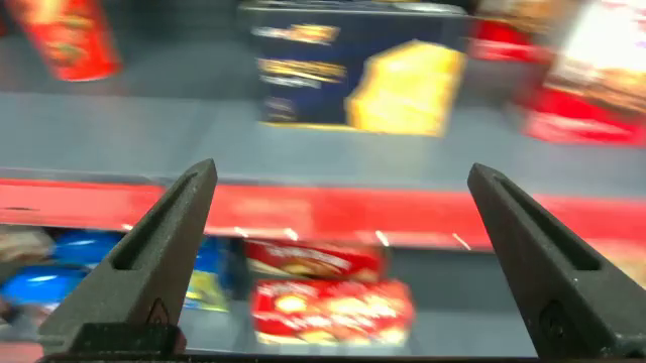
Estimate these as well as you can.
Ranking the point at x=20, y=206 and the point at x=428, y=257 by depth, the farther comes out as the point at x=428, y=257.
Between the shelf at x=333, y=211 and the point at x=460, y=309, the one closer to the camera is the shelf at x=333, y=211.
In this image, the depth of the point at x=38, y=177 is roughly 11 inches.
